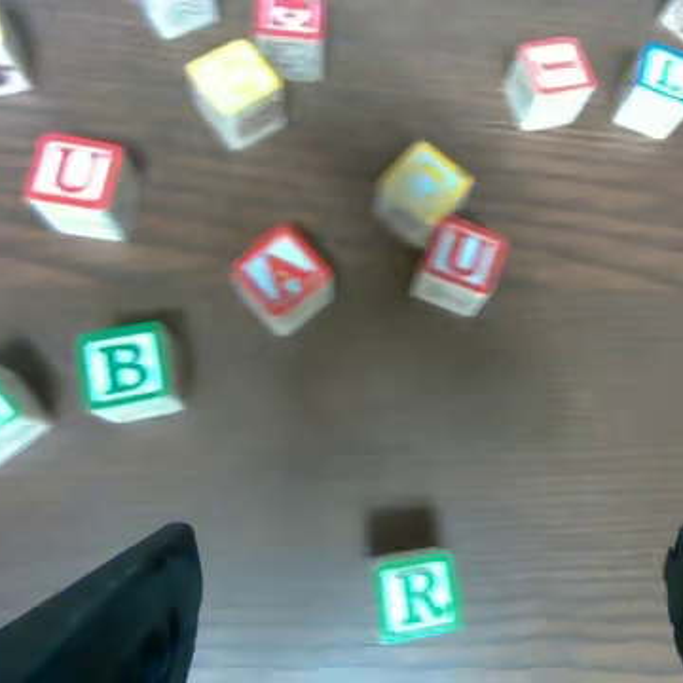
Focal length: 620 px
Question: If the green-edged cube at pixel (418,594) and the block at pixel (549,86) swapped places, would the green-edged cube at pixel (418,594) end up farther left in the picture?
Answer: No

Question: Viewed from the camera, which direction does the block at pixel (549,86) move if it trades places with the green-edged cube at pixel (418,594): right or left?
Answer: Left

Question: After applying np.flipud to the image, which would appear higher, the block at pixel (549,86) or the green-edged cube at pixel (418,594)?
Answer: The green-edged cube

